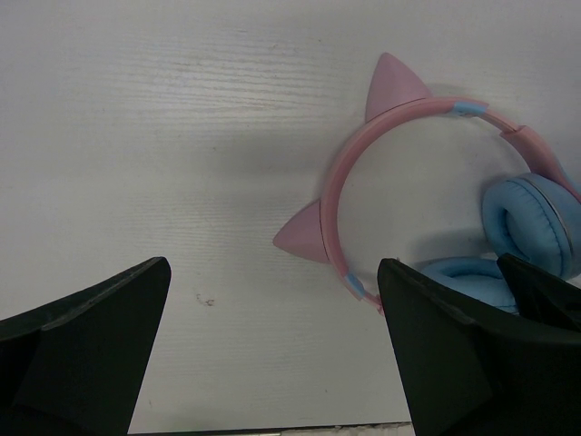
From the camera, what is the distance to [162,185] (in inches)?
10.92

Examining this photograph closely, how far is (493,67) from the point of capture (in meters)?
0.273

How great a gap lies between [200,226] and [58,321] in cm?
20.7

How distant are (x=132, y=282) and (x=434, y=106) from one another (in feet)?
0.810

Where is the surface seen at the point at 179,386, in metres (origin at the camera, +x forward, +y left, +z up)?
(0.328, 0.100, -0.152)

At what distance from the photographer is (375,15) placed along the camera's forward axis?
25.7 centimetres

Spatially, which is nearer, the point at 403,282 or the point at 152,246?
the point at 403,282

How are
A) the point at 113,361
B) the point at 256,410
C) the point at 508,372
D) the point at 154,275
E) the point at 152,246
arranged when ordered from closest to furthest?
1. the point at 508,372
2. the point at 113,361
3. the point at 154,275
4. the point at 152,246
5. the point at 256,410

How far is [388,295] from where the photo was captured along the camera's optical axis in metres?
0.136

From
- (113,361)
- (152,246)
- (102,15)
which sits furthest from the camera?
(152,246)

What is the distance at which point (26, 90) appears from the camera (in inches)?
9.91

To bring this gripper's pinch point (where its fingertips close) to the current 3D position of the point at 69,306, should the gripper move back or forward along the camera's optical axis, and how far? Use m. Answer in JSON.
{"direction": "back", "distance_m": 0.057}

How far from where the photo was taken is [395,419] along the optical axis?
358 mm

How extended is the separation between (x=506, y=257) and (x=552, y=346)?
0.716ft

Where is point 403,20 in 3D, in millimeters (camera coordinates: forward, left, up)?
(259, -86, 149)

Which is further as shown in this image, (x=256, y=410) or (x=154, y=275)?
(x=256, y=410)

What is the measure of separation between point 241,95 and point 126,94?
8.3 cm

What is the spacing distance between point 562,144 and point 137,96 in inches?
13.53

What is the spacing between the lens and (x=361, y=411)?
13.85 inches

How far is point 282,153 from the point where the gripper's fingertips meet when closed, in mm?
147

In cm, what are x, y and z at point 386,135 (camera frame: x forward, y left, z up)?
(28.1, -7.9, 6.9)

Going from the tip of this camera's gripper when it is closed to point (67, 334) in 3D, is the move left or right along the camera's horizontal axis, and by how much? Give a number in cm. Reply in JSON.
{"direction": "left", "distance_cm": 4.5}

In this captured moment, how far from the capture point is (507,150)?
0.957 ft

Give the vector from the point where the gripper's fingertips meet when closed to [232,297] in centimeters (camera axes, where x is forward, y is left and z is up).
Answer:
(15.8, 4.1, -4.7)

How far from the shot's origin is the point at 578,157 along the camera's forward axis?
29.8cm

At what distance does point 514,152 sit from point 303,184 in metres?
0.178

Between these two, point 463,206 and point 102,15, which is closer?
point 102,15
